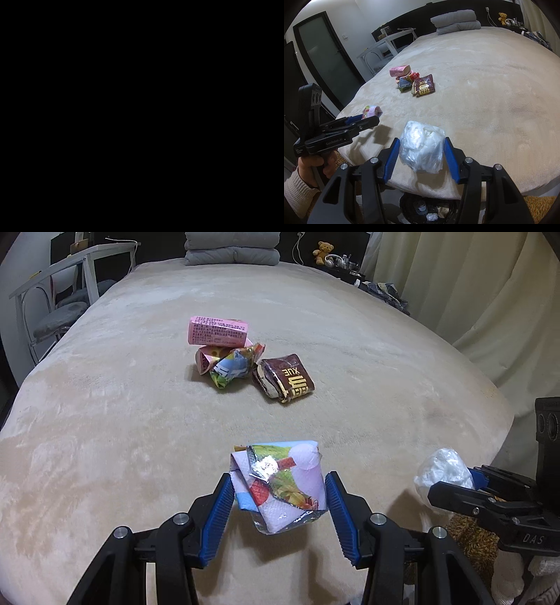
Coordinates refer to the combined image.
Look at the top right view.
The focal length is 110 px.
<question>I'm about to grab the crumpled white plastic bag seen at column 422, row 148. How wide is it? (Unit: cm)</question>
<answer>4.4 centimeters.</answer>
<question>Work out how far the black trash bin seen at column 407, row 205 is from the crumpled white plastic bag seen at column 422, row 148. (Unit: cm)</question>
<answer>49.5 centimeters.</answer>
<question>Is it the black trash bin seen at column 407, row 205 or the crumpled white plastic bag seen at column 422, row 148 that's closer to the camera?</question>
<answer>The crumpled white plastic bag.</answer>
